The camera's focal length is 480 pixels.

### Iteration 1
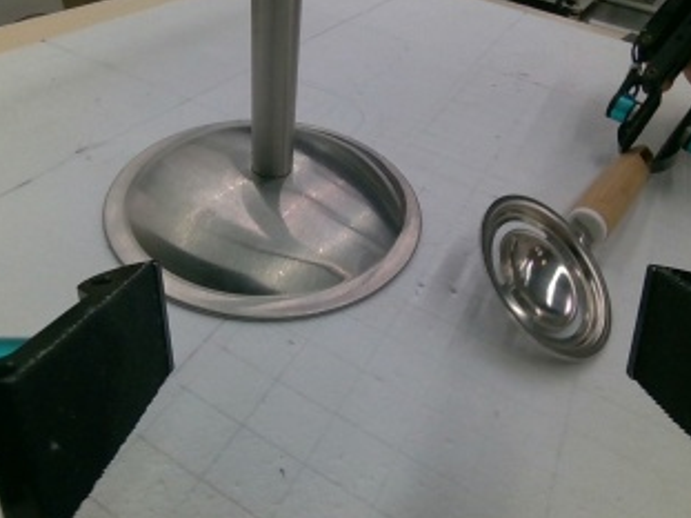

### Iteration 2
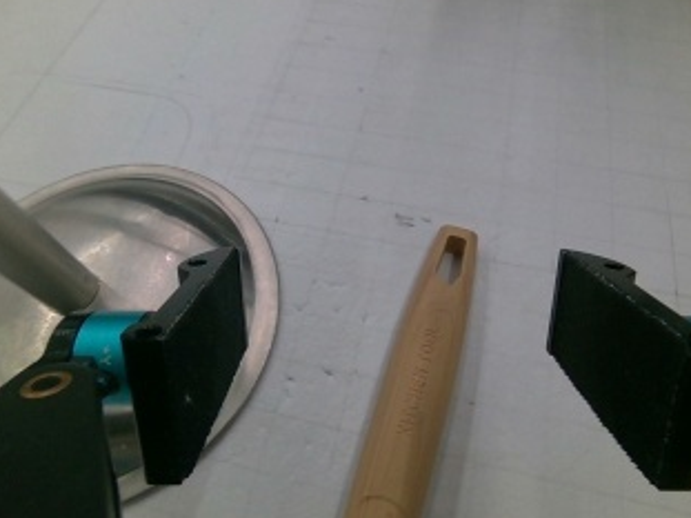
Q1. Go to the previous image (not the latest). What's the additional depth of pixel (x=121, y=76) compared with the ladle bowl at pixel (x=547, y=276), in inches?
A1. 4.3 inches.

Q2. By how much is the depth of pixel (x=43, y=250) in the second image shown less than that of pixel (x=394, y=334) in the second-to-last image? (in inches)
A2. 1.4 inches.

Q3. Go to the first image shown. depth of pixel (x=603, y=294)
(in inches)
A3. 8.0 inches.

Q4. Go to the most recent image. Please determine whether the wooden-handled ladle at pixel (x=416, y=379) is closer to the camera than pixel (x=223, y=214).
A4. Yep.

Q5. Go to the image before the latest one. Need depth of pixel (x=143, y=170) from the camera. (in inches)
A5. 9.2 inches.

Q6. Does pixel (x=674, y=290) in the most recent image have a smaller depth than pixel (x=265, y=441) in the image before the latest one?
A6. Nope.

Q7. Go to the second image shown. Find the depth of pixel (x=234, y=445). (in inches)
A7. 6.7 inches.

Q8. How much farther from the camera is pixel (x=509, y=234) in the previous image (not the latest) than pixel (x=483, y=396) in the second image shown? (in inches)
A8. 1.4 inches.

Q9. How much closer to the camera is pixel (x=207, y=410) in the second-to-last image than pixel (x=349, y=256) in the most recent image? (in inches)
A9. 1.9 inches.

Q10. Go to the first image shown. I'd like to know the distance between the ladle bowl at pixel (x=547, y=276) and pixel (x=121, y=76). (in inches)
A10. 11.1 inches.

